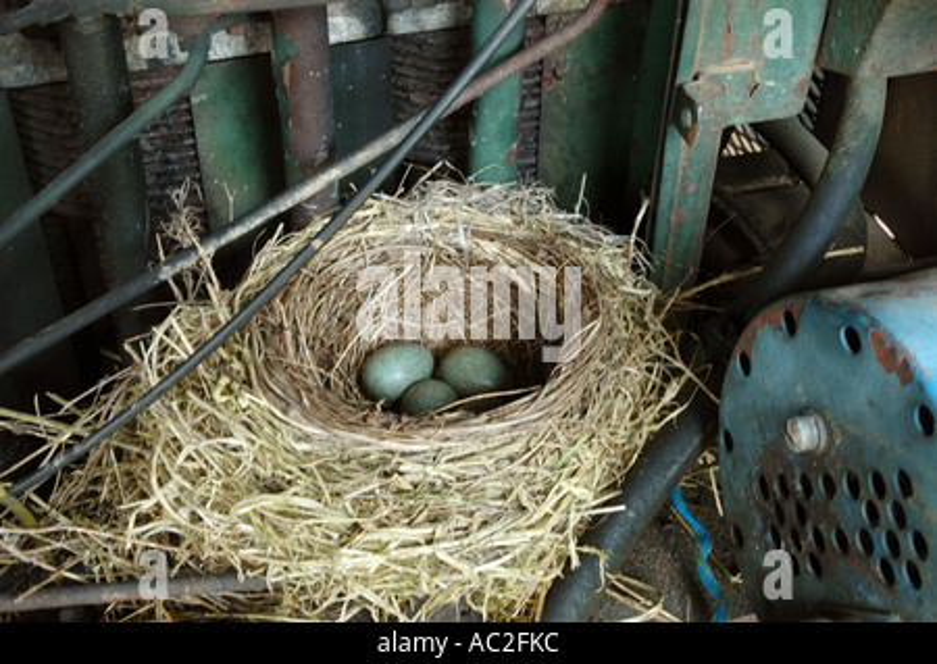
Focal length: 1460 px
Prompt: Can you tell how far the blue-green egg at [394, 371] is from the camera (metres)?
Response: approx. 0.602 m

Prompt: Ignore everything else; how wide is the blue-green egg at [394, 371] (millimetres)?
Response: approx. 19 mm

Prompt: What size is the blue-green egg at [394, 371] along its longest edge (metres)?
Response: approx. 0.031 m

